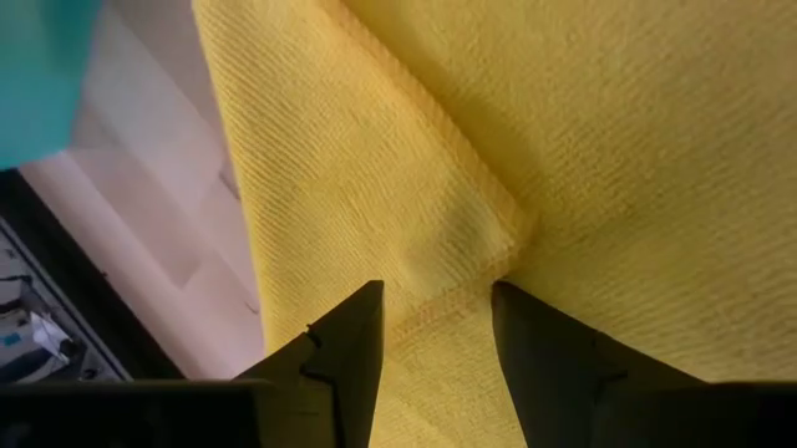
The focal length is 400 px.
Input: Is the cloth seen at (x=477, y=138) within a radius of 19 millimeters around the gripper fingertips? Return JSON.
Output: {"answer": false}
